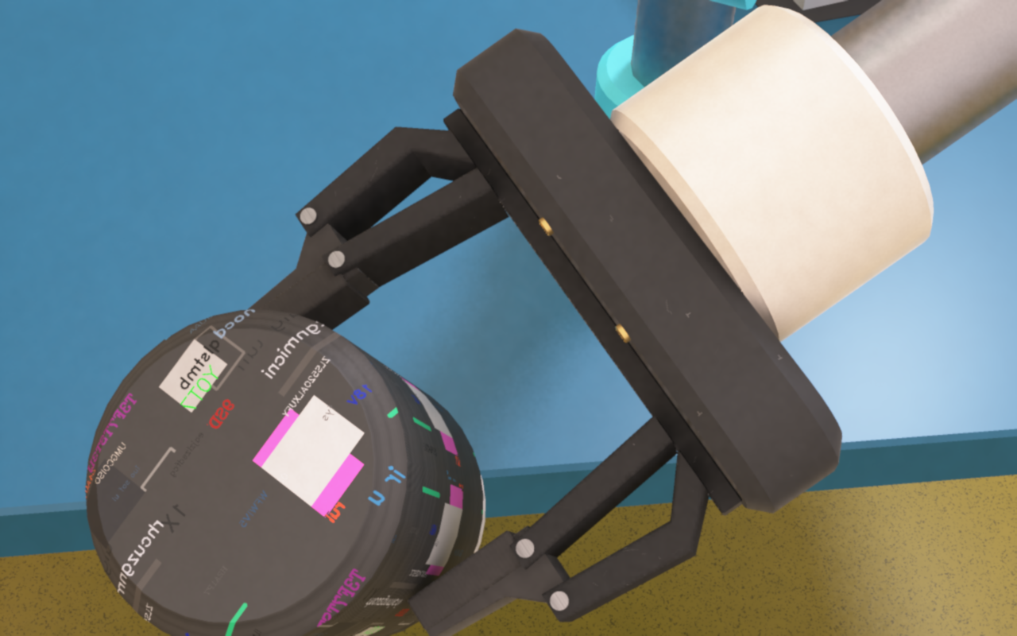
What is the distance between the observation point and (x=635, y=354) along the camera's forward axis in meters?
0.322

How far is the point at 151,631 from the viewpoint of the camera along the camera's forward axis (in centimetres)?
122.2

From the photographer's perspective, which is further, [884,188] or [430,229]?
[430,229]

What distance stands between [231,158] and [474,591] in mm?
318

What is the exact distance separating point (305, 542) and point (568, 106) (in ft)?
0.412

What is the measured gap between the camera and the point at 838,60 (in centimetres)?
29.6

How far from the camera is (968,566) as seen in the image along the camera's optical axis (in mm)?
1297

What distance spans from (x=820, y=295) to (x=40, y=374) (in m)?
0.307

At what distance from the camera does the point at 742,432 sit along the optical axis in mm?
292

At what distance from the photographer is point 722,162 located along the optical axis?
0.295m

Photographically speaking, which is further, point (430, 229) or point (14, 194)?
point (14, 194)

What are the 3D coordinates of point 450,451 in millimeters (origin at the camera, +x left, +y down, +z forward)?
(15, 35, 330)

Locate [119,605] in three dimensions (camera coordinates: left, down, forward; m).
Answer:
(0.382, 0.282, 1.241)

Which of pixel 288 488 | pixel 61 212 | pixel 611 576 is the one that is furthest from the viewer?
pixel 61 212

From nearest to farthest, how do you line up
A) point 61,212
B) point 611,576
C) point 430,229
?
1. point 611,576
2. point 430,229
3. point 61,212

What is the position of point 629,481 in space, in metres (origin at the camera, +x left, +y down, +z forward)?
(-0.030, 0.040, 0.311)

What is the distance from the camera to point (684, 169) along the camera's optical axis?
11.68 inches

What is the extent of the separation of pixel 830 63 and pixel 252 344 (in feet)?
0.490

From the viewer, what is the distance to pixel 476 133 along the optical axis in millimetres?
344

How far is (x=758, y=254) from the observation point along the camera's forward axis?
0.297 meters

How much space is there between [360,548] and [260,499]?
0.083ft

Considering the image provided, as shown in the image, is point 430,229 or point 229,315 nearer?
point 229,315

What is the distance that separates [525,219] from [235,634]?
0.129 m
